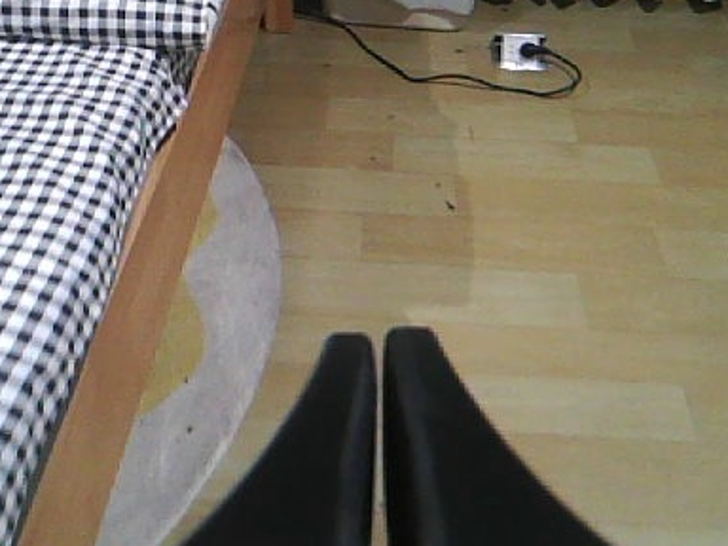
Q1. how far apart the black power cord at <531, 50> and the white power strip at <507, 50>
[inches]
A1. about 2.2 in

